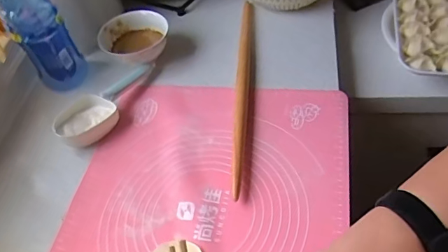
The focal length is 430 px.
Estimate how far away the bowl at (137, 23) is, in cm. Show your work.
Endpoints: (97, 36), (167, 37)
Physical size ≈ 13.4 cm
Apparent size = √((167 − 97)² + (37 − 36)²) = 70 px
Depth = focal length × physical size / apparent size = 430 × 13.4 / 70 = 82.3 cm
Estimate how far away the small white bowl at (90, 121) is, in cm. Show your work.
Endpoints: (62, 141), (112, 102)
Physical size ≈ 10.4 cm
Apparent size = √((112 − 62)² + (141 − 102)²) = 63 px
Depth = focal length × physical size / apparent size = 430 × 10.4 / 63 = 71.0 cm
